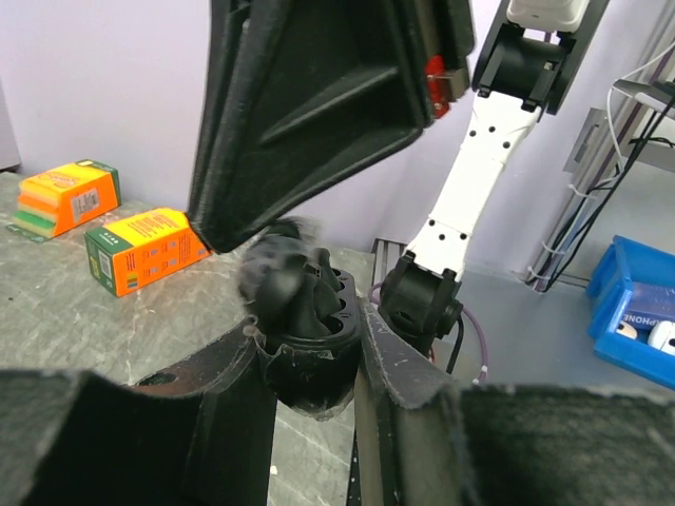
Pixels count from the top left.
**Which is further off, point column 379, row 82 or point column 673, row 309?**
point column 673, row 309

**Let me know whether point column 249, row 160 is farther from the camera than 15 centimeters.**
no

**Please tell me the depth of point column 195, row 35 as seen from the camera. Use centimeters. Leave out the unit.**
63.8

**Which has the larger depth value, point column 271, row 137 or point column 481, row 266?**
point column 481, row 266

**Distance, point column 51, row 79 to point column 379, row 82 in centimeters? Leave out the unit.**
81.2

